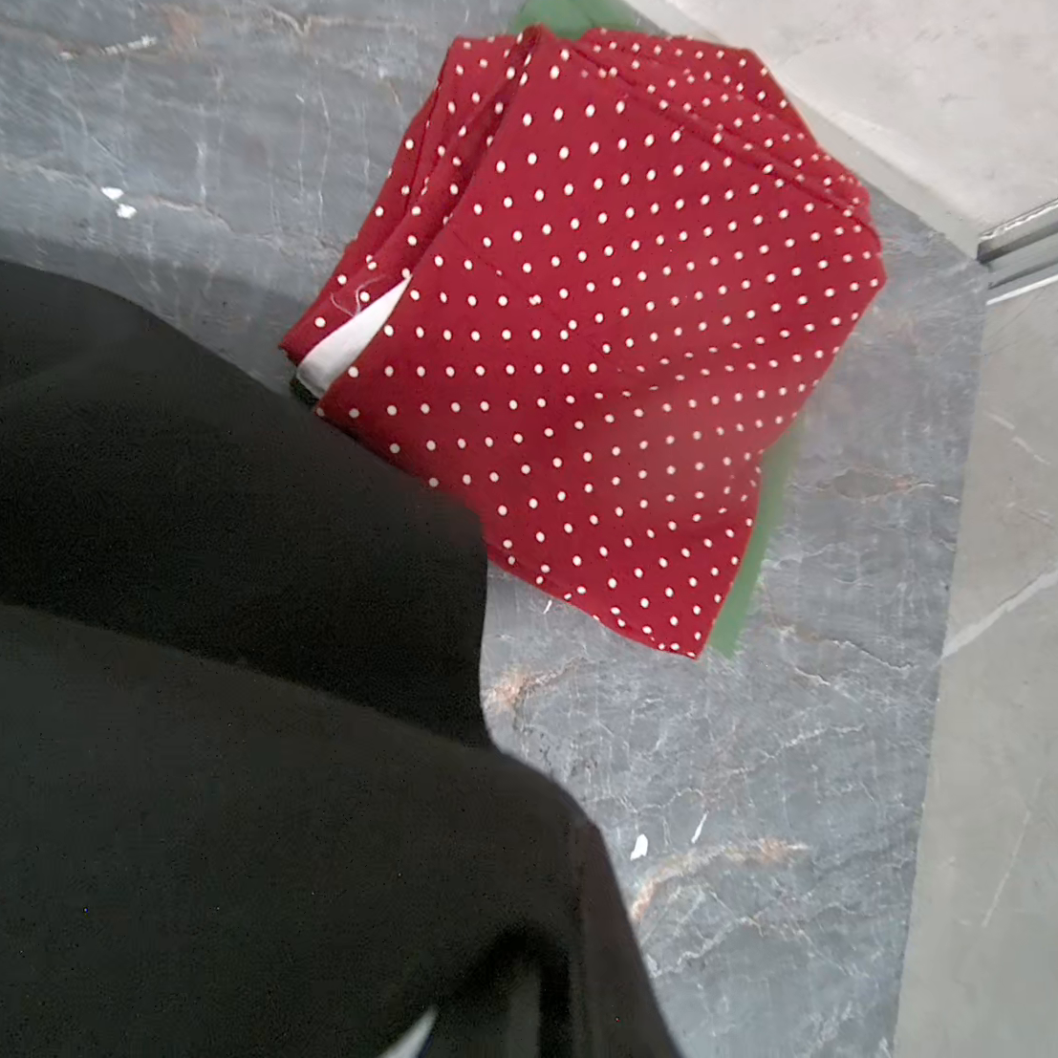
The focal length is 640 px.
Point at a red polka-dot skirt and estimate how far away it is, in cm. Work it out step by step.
Position in the image: (583, 314)
Edge pixels: (387, 180), (800, 406)
Size in the image = √((800 - 387)² + (406 - 180)²) = 471 px
Real size ≈ 19.2 cm
Distance from the camera = focal length × real size / size in the image = 640 × 19.2 / 471 = 26.1 cm
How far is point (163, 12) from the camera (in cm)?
25.0
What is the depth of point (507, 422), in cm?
23.7
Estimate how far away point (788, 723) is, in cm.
33.7
